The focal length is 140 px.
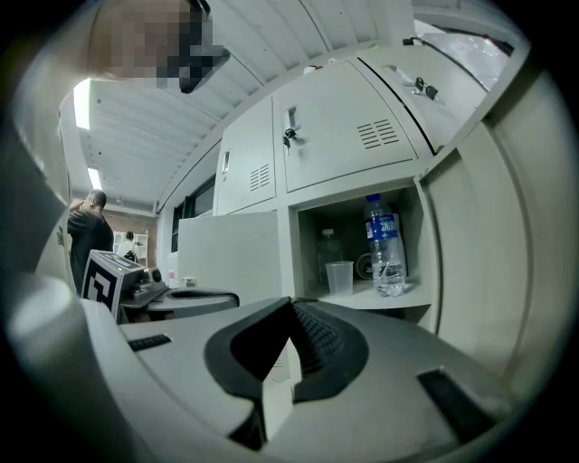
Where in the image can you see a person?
(89, 231)

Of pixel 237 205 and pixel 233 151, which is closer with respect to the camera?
pixel 237 205

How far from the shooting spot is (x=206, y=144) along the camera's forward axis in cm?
160.5

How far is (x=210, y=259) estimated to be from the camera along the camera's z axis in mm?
286

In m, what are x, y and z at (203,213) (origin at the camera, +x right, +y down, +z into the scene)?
(-1.610, -0.296, 2.276)

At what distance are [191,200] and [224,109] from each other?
2.23m

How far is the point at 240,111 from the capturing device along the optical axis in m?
1.23

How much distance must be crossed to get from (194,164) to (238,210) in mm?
2263

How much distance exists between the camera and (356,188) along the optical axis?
222mm

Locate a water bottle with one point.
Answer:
[386,244]

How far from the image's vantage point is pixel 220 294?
0.16 m

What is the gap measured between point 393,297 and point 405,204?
23.9cm

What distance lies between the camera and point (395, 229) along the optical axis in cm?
24.8

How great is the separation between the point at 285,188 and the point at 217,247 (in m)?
0.21

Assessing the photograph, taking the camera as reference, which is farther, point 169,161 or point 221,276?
point 169,161

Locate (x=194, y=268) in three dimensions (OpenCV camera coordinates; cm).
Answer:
(-22.7, 9.1, 28.2)

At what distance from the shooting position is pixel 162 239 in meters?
2.84

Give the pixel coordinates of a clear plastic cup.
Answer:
(340, 276)

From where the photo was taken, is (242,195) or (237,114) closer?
(242,195)

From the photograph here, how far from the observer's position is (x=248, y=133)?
41.7cm
